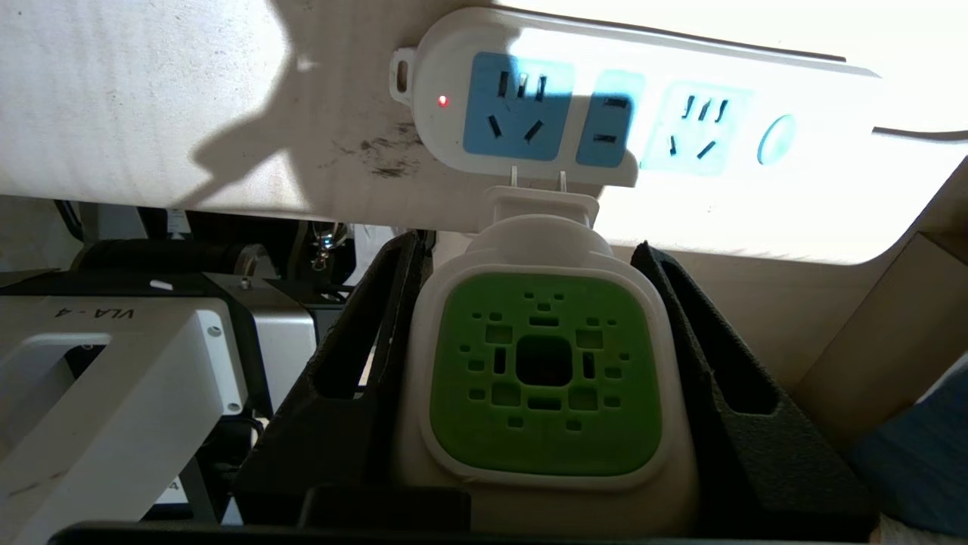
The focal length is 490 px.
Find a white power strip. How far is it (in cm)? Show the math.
Position in the image: (627, 114)
Edge pixels: (390, 77), (865, 144)
Size in pixels = √((865 - 390)² + (144 - 77)²) = 480 px
True size ≈ 17.9 cm
Depth = focal length · true size / size in pixels = 490 · 17.9 / 480 = 18.3 cm
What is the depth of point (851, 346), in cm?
119.2
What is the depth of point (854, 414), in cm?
116.7
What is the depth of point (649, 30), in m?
0.177
